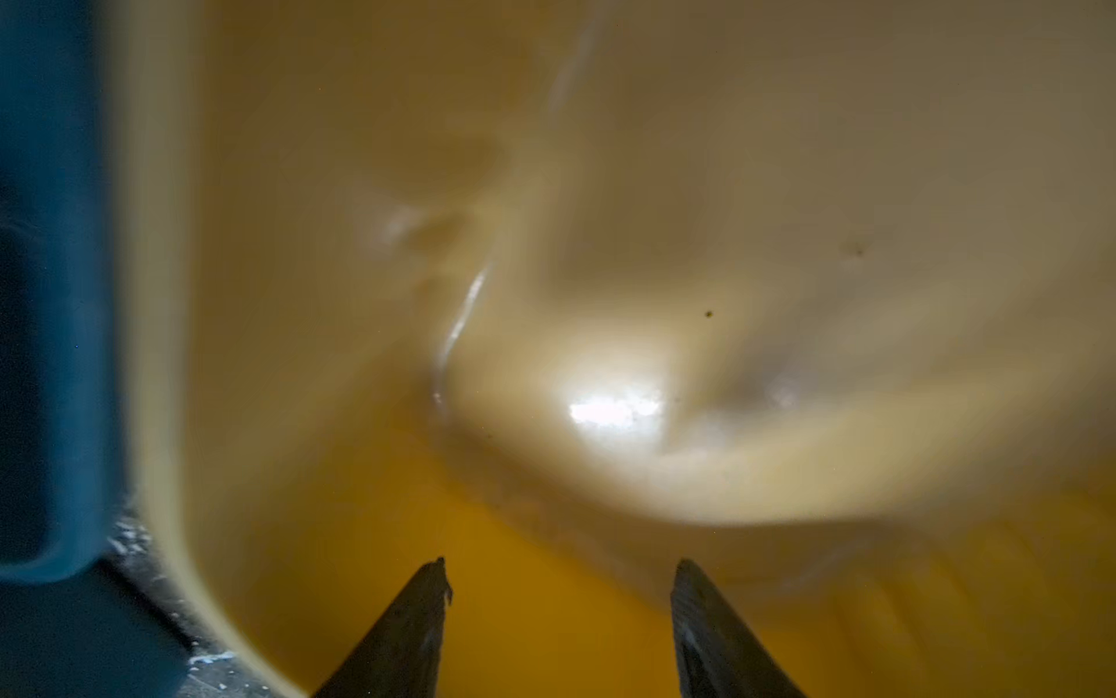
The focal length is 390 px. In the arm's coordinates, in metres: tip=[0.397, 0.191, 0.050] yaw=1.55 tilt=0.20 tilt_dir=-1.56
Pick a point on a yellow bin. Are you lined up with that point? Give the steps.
Yellow bin: pixel (586, 292)
Going straight down, the gripper lands at: (576, 477)
Gap right in the picture ~ 0.001 m
Gap up in the picture ~ 0.057 m
Picture right, in the arm's axes = (cos(yaw), sin(yaw)) = (cos(1.55), sin(1.55)) = (0.021, 1.000)
Picture up, in the arm's axes = (-sin(yaw), cos(yaw)) = (-1.000, 0.021)
Move = gap right * picture right + gap up * picture up = 0.001 * (0.021, 1.000) + 0.057 * (-1.000, 0.021) = (-0.057, 0.002) m
New position = tip + move = (0.397, 0.191) + (-0.057, 0.002) = (0.340, 0.193) m
Length of the move = sqrt((-0.057)**2 + 0.002**2) = 0.057 m
Lined up (within 0.02 m)? 0.057 >= 0.02, so no
